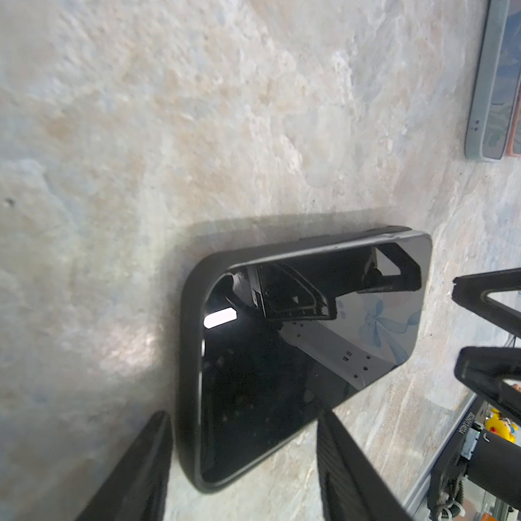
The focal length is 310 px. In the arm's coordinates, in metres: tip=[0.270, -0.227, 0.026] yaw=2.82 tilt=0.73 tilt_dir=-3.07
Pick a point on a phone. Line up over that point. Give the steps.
Phone: at (299, 317)
Spot straight below the gripper: (225, 414)
Offset right in the picture ≈ 0.035 m
Offset up in the picture ≈ 0.021 m
Picture right, in the arm's axes = (cos(yaw), sin(yaw)) = (cos(2.82), sin(2.82)) = (-0.949, 0.316)
Picture up, in the arm's axes = (-sin(yaw), cos(yaw)) = (-0.316, -0.949)
Move = offset right × picture right + offset up × picture up = 0.035 × (-0.949, 0.316) + 0.021 × (-0.316, -0.949) = (-0.040, -0.009) m
New position = tip + move = (0.270, -0.227) + (-0.040, -0.009) = (0.230, -0.236) m
Length of the move = √((-0.040)² + (-0.009)²) = 0.041 m
Lined up to begin with (within 0.02 m)? 0.041 ≥ 0.02, so no
